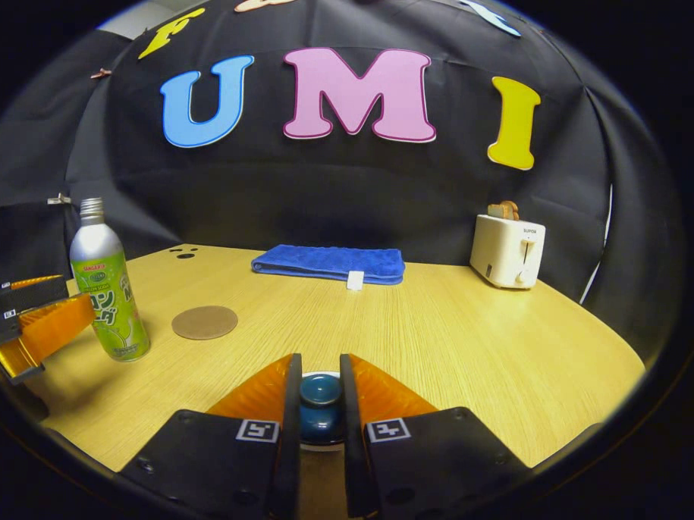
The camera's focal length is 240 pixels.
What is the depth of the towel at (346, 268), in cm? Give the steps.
Actual size ~ 38.3 cm
Edge pixels: (251, 265), (404, 270)
Size in the image = sqrt((404 - 251)**2 + (270 - 265)**2) = 153 px
Distance from the camera = focal length * actual size / size in the image = 240 * 38.3 / 153 = 60.1 cm
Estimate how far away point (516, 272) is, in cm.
41.7
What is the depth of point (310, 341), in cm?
29.8
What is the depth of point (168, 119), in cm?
55.0
